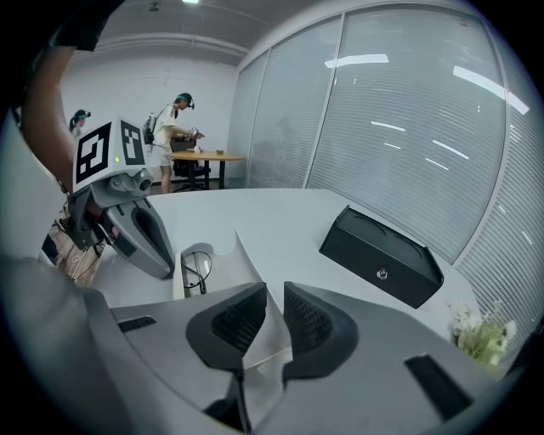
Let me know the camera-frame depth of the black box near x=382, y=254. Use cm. The camera is separated from the black box near x=382, y=254 by 17.6 centimeters.
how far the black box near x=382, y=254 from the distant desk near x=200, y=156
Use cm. In the real scene, the black box near x=382, y=254 and the distant desk near x=200, y=156 are separated by 169.4 centimeters, point to point.
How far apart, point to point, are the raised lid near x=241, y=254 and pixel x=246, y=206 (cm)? The raised lid near x=241, y=254 and pixel x=246, y=206 are 20.3 centimeters apart.
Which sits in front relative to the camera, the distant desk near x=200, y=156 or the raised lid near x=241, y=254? Of the distant desk near x=200, y=156 and the raised lid near x=241, y=254, the one in front from the camera's view is the raised lid.
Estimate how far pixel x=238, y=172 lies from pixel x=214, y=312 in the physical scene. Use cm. distance from pixel x=214, y=312 to pixel x=238, y=172 is roughly 238.3 centimeters
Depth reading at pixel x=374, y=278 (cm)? Looking through the camera, pixel x=374, y=278 is about 19.0 centimeters away.
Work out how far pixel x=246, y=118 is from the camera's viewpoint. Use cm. The image puts pixel x=246, y=118 at a depth of 171.0 centimeters.
